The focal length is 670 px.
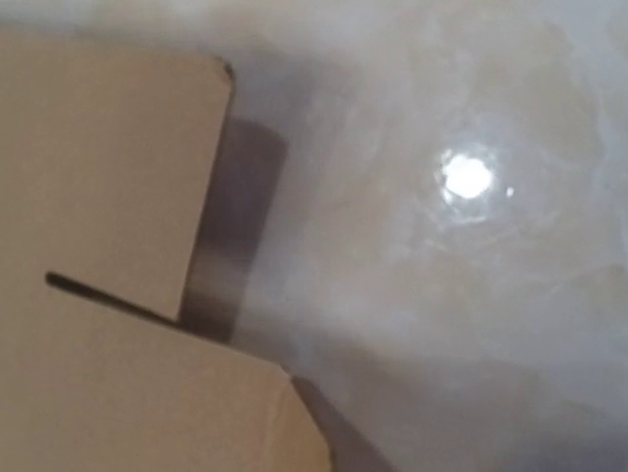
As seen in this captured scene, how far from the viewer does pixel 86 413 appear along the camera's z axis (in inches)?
6.64

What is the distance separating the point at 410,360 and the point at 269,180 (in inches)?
2.14

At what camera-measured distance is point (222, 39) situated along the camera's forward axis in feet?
0.566

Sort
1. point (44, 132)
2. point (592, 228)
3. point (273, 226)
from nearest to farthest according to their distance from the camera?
point (592, 228), point (273, 226), point (44, 132)

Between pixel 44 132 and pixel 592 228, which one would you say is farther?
pixel 44 132

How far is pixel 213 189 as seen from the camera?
0.547 ft

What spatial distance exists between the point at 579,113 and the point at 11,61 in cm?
15.7

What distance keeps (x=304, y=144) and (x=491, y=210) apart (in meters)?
0.047

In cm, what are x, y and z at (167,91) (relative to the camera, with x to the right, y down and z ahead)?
(-3.7, -3.6, 16.6)

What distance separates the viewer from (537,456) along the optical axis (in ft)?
0.446

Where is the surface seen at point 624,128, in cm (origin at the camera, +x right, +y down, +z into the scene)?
(6.9, -2.3, 14.0)

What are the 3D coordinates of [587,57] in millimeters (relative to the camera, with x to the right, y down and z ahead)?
(62, -41, 144)

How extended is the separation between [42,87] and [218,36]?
5.4 centimetres

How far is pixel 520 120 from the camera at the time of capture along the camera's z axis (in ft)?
0.482

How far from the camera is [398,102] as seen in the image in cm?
15.6

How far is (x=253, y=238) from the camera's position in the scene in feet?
0.531

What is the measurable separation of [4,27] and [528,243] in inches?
6.62

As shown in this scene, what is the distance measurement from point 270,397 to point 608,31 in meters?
0.114

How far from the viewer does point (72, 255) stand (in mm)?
173

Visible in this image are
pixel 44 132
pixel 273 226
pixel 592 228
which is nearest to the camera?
pixel 592 228

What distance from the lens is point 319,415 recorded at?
0.495 feet
